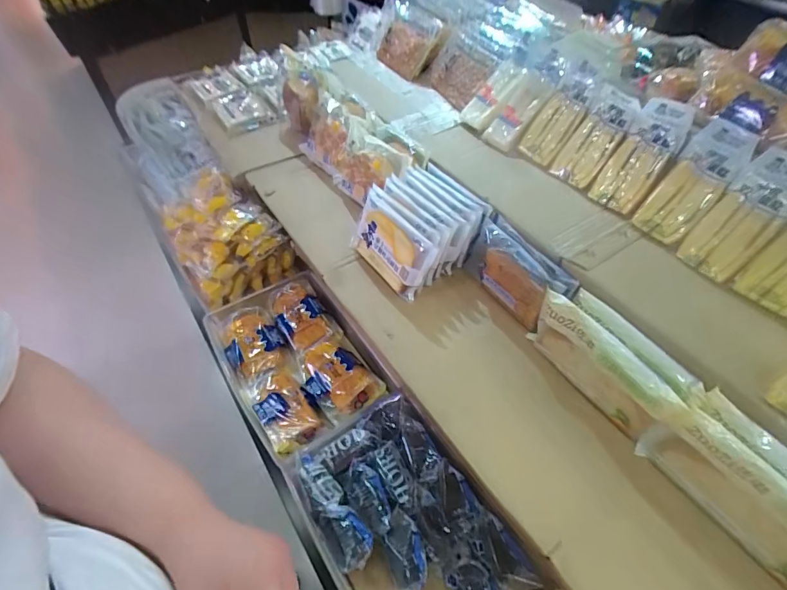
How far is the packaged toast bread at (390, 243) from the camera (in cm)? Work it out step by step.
Endpoints: (374, 186), (412, 300)
Physical size ~ 17.4 cm
Size in pixels = sqrt((412 - 374)**2 + (300 - 186)**2) = 120 px
Focal length ~ 400 px
Distance = focal length * physical size / size in pixels = 400 * 17.4 / 120 = 58.0 cm
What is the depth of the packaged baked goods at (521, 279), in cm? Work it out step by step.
Endpoints: (483, 221), (571, 296)
Physical size ~ 16.3 cm
Size in pixels = sqrt((571 - 483)**2 + (296 - 221)**2) = 116 px
Distance = focal length * physical size / size in pixels = 400 * 16.3 / 116 = 56.2 cm
